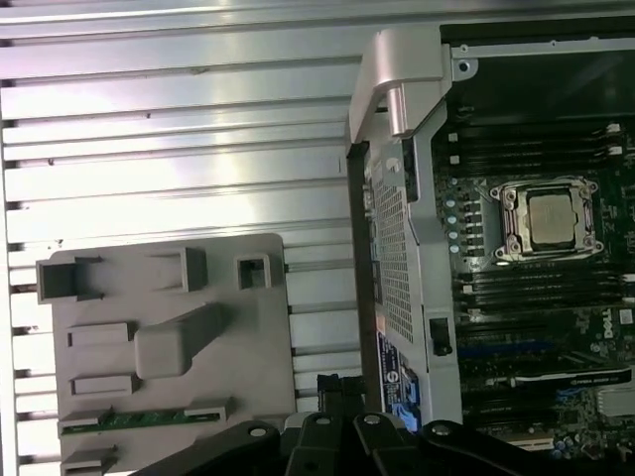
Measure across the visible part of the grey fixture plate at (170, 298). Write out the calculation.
Real size ≈ 21.7 cm
Opposite edges: (55, 366), (291, 343)
Apparent size = √((291 - 55)² + (366 - 343)²) = 237 px
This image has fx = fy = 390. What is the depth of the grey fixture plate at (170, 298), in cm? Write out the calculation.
Distance from the camera = focal length · real size / apparent size = 390 · 21.7 / 237 = 35.7 cm
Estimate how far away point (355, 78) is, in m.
0.38
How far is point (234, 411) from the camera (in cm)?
35.9
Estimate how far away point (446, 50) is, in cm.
21.2
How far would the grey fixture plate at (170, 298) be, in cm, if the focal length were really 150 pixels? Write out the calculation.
Distance from the camera = focal length · real size / apparent size = 150 · 21.7 / 237 = 13.7 cm
